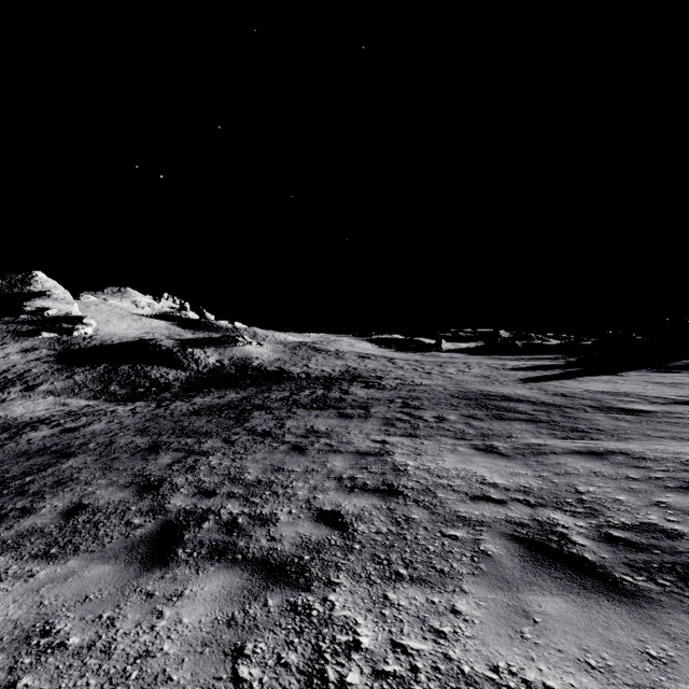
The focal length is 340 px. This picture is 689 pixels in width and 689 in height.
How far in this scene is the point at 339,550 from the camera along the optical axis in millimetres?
3490

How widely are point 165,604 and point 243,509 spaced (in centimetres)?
195

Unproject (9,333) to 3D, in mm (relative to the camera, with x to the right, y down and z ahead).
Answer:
(-45143, -1522, 46375)

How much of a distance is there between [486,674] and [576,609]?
95 centimetres

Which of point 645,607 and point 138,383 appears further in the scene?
point 138,383

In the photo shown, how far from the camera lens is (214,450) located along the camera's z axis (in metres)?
8.44

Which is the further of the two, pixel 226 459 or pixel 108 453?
pixel 108 453

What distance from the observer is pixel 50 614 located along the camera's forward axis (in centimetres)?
284

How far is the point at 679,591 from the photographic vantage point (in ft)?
8.15

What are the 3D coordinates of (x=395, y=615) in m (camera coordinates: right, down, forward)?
(0.37, 1.94, 2.47)

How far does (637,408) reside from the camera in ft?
38.5

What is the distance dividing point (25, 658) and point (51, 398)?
94.1 ft

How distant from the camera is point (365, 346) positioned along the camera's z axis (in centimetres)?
6812

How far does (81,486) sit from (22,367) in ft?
117

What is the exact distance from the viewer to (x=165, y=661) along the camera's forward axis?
2189 mm

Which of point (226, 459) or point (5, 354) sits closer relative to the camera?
point (226, 459)

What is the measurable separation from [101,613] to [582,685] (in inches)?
133

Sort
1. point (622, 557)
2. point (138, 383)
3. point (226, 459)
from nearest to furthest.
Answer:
point (622, 557), point (226, 459), point (138, 383)

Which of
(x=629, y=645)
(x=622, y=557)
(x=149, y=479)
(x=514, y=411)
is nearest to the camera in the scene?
(x=629, y=645)

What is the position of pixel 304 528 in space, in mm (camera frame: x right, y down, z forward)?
(-477, 2167, 4066)

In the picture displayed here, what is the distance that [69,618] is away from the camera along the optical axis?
9.04ft

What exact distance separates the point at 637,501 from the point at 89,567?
6.12 m

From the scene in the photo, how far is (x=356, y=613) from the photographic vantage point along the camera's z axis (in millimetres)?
2525
